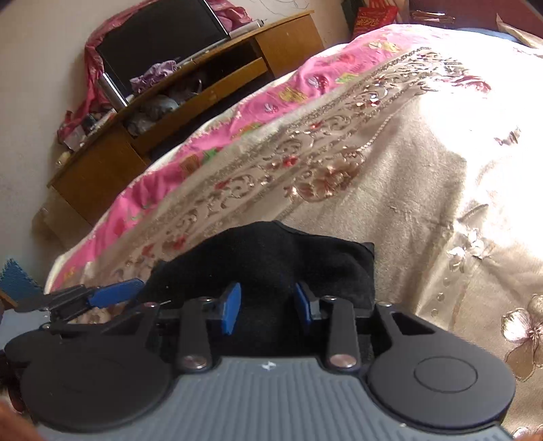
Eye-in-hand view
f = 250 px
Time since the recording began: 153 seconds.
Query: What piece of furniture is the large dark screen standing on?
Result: A wooden cabinet
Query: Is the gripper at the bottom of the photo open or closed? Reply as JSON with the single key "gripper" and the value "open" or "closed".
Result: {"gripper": "open"}
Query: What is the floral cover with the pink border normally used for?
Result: It is normally used to cover a bed.
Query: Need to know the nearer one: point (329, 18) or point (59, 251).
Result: Point (59, 251)
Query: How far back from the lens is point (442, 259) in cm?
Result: 15.2 cm
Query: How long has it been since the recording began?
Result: It has been 153 seconds since the recording began.
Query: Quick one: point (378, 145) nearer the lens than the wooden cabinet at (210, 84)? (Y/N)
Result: Y
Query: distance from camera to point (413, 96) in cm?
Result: 30.5 cm
